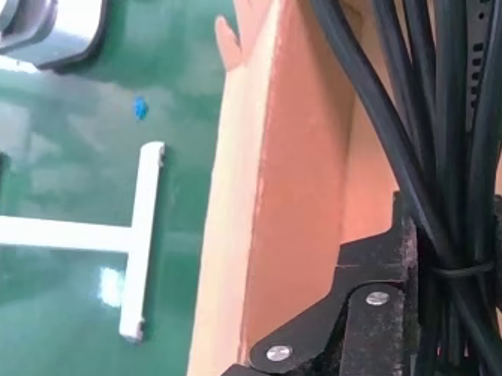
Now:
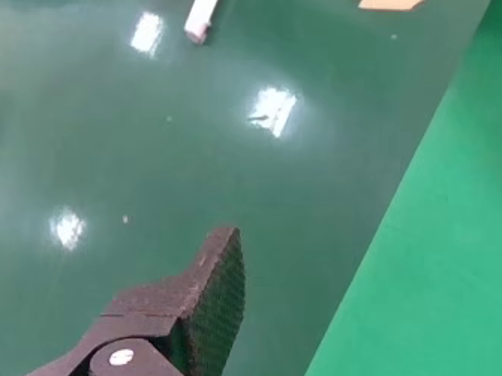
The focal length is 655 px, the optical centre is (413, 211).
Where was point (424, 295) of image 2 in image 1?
out of view
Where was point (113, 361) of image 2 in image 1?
on the gripper
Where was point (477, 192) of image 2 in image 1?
out of view
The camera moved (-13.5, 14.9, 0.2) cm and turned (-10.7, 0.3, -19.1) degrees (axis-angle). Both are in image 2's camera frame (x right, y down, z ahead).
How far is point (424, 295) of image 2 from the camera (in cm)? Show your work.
Match in image 1: out of view, so can't triangulate
Estimated depth ≈ 36.5 cm
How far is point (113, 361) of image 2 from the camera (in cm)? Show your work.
Match in image 1: it moves with the camera, so can't triangulate
Estimated depth ≈ 10.3 cm
